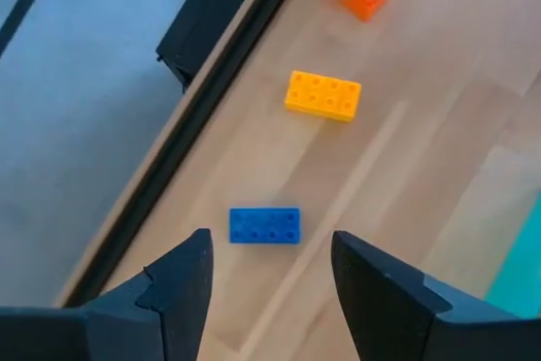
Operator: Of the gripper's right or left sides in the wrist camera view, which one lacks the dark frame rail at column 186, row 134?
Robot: right
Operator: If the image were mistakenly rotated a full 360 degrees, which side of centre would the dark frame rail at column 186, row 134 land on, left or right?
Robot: left
